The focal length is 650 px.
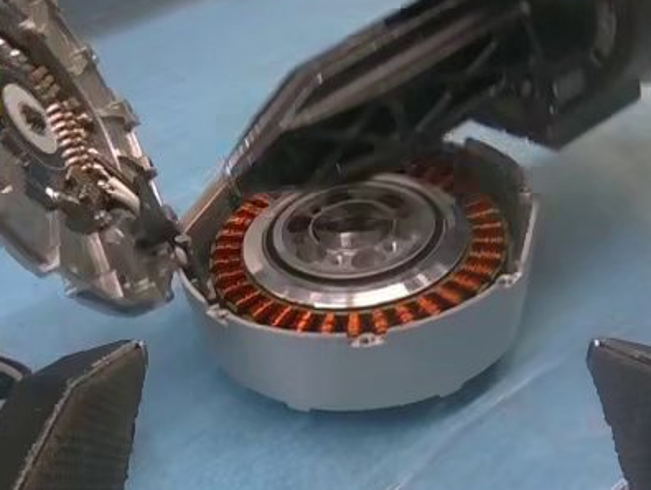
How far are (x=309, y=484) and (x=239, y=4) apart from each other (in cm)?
42.2

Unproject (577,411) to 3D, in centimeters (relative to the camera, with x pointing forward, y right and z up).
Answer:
(16.3, 6.4, -4.2)

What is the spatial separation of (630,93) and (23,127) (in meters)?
0.139

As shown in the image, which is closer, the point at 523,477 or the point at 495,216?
the point at 523,477

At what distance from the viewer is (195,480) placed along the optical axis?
160 mm

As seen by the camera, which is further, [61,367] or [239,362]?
[239,362]

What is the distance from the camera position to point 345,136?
14.7 cm

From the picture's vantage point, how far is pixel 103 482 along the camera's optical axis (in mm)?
82

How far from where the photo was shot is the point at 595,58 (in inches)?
6.10

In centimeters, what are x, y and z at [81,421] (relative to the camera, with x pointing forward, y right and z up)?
(7.7, -3.0, -2.2)

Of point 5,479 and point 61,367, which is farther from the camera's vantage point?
point 61,367

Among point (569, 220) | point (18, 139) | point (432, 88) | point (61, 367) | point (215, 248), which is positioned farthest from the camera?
point (569, 220)

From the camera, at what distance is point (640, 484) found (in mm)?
90

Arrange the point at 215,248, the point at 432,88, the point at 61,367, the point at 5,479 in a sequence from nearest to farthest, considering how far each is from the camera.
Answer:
the point at 5,479, the point at 61,367, the point at 432,88, the point at 215,248

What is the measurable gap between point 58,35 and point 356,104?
2.93 inches

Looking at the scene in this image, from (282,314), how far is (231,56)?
289 mm

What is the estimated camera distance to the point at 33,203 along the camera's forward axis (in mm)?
120

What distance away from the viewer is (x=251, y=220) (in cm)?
18.6

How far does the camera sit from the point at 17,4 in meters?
0.145

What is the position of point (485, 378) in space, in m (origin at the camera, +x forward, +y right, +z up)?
(0.176, 0.043, -0.037)

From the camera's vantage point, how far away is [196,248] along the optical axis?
17.7 centimetres

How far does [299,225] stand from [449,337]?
5.2 cm

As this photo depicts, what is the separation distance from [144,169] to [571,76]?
105 millimetres
